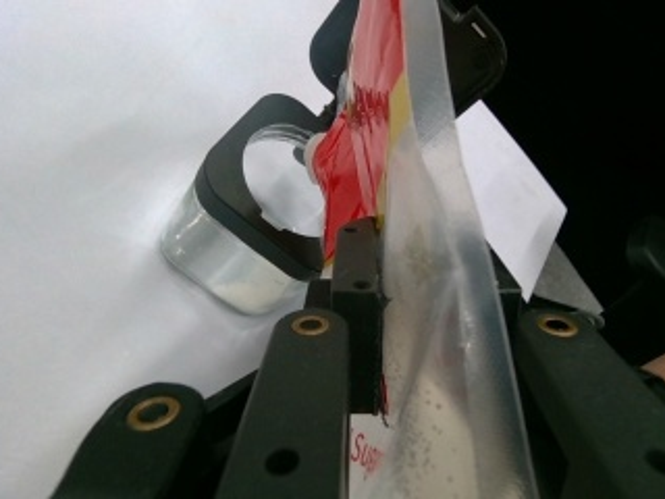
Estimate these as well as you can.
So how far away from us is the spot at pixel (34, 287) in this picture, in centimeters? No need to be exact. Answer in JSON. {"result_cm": 21}
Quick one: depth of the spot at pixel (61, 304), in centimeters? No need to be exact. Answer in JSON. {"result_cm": 21}
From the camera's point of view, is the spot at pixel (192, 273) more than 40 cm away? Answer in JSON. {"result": false}
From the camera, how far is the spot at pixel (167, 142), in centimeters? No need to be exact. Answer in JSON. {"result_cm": 27}
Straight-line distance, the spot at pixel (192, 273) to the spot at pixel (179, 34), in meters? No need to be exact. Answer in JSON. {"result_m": 0.17}
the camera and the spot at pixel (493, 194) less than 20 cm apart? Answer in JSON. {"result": false}
